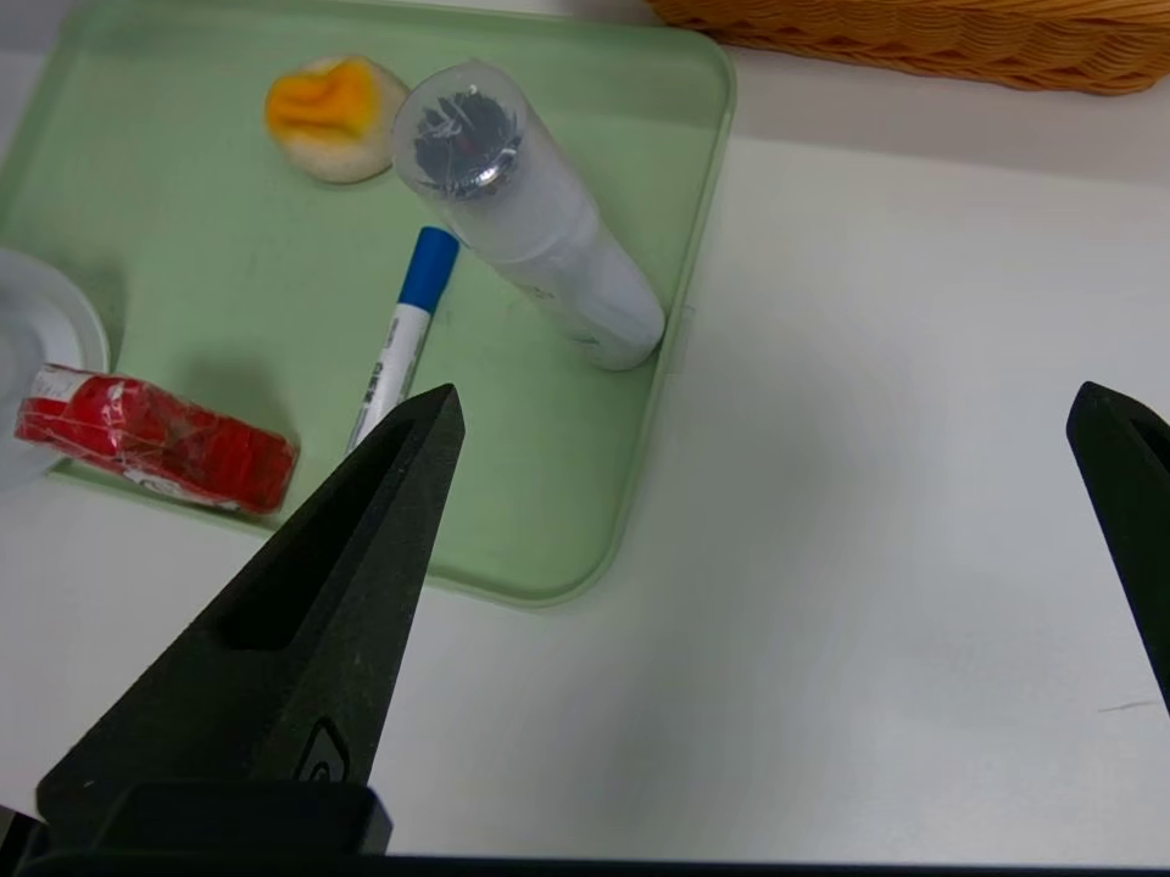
The depth of the white bottle is 20 cm.
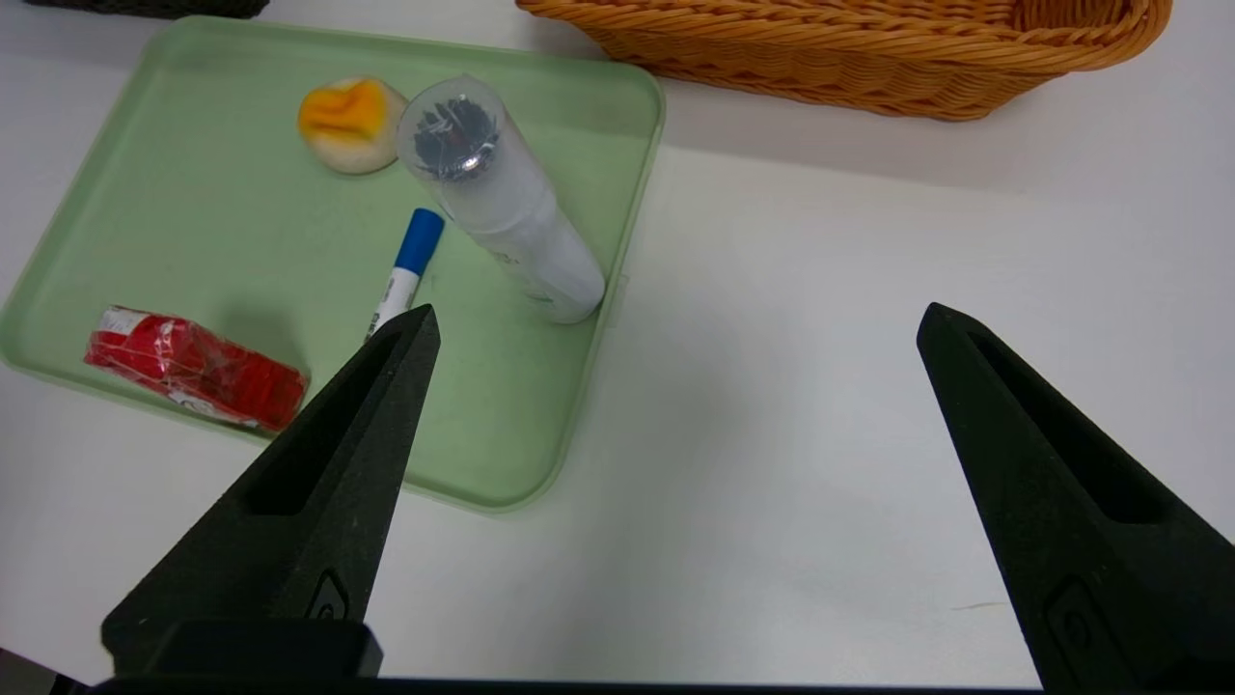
The depth of the white bottle is 20 cm.
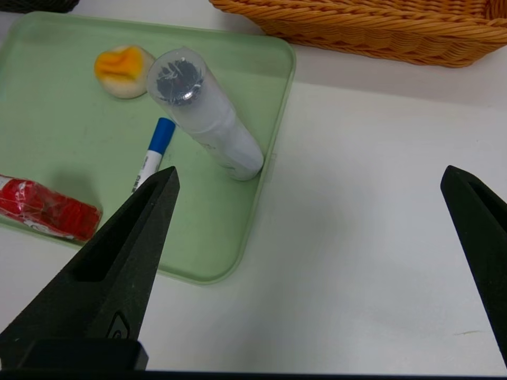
The depth of the green tray is 40 cm.
